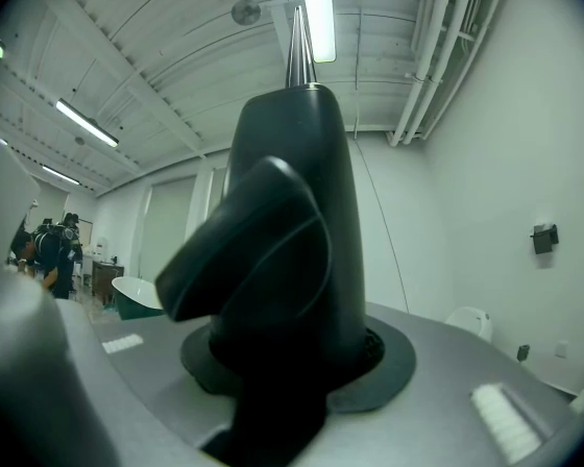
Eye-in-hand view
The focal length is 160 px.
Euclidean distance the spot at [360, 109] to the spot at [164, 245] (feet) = 11.3
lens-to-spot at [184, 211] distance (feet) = 7.3
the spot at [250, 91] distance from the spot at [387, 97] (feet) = 5.1
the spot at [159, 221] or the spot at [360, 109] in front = spot at [360, 109]
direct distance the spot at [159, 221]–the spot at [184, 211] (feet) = 2.2
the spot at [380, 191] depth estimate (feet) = 5.0
